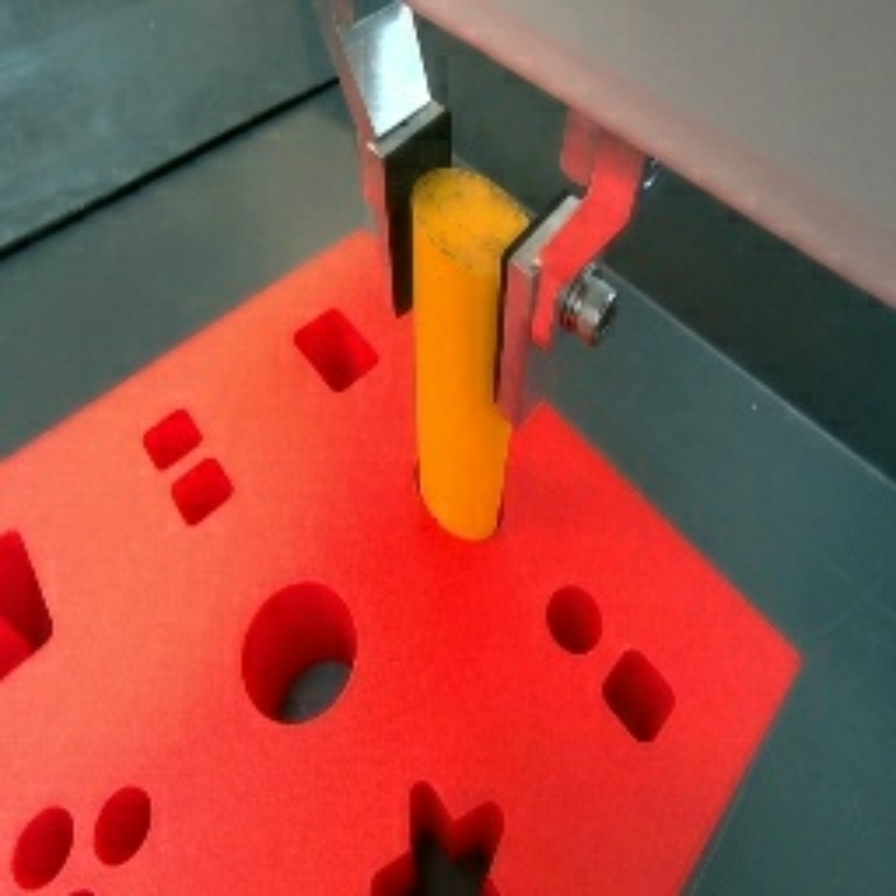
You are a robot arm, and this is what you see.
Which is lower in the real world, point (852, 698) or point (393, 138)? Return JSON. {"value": "point (852, 698)"}
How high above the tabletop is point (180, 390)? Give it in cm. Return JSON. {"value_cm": 4.9}
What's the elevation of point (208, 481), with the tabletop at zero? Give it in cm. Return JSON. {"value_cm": 4.3}
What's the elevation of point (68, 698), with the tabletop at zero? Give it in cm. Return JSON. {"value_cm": 5.0}
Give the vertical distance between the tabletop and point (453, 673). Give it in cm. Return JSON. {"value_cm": 4.9}
